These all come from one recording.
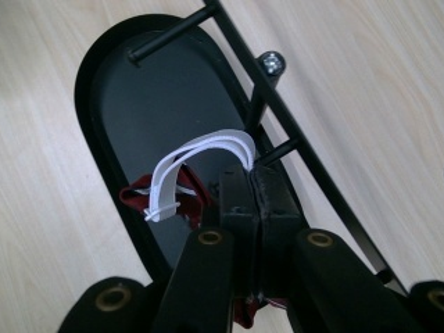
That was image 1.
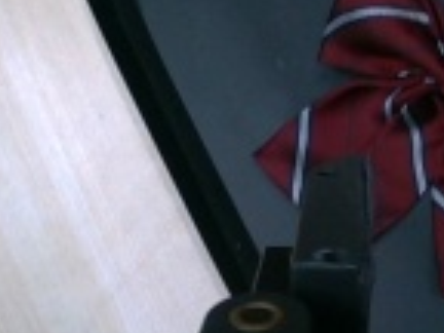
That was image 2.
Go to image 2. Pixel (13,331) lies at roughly 31.9 centimetres from the camera.
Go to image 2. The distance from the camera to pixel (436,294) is 26.9 centimetres.
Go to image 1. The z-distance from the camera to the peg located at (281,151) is 10.1 centimetres.
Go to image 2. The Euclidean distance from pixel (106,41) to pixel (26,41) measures 5.4 centimetres.
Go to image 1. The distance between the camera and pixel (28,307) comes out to 29.9 centimetres.
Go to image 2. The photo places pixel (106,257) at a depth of 31.2 centimetres.
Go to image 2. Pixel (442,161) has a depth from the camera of 26.4 centimetres.
